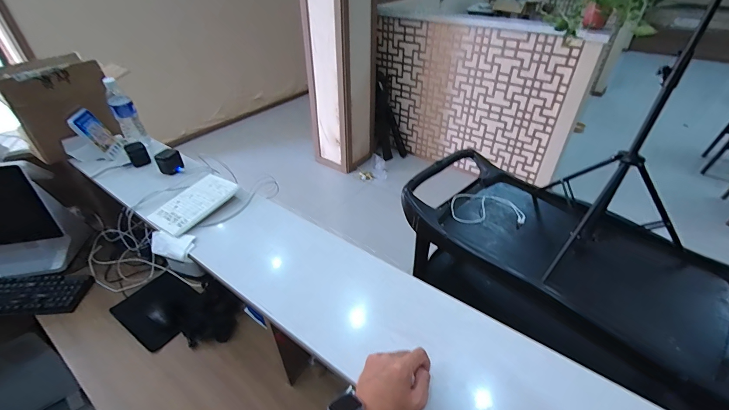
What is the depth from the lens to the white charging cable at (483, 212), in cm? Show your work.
Edge pixels: (450, 211), (525, 214)
Real span across the view ~ 26.9 cm
Span in the image = sqrt((525 - 450)**2 + (214 - 211)**2) = 75 px
Focal length ~ 340 px
Depth = focal length * real span / span in the image = 340 * 26.9 / 75 = 121.9 cm
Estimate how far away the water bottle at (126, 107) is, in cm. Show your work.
Edge pixels: (111, 77), (146, 145)
Real span across the view ~ 23.4 cm
Span in the image = sqrt((146 - 111)**2 + (145 - 77)**2) = 76 px
Depth = focal length * real span / span in the image = 340 * 23.4 / 76 = 104.7 cm
